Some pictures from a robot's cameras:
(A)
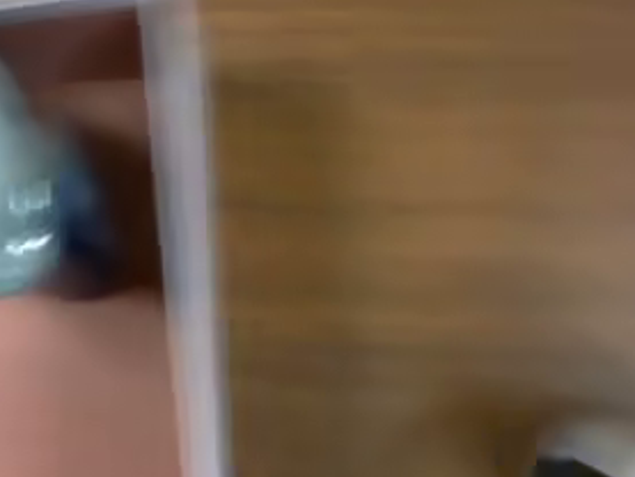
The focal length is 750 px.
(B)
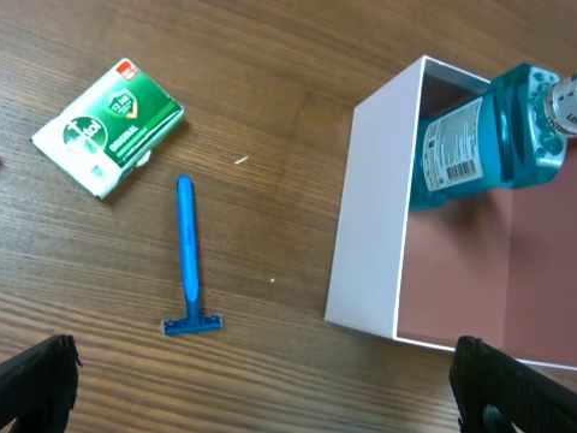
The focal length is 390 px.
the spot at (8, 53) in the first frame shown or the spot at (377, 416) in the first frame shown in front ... the spot at (8, 53) in the first frame shown
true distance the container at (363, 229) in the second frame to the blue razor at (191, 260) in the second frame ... 12.6 cm
